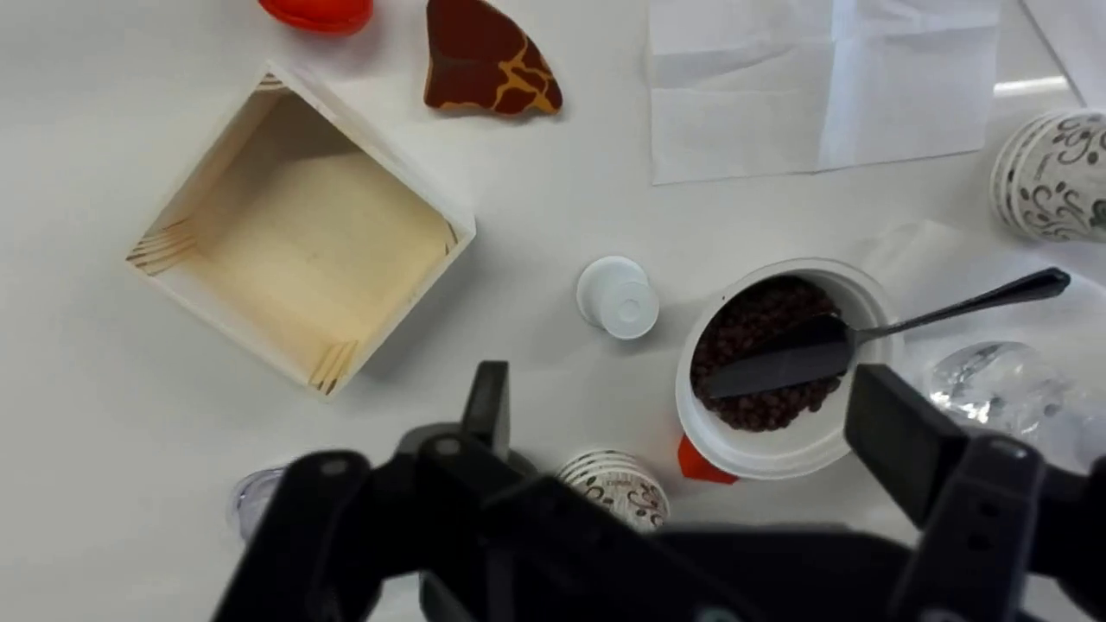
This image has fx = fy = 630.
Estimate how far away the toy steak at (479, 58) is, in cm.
36.5
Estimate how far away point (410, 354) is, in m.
0.431
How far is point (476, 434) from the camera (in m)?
0.123
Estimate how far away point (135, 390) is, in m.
0.414
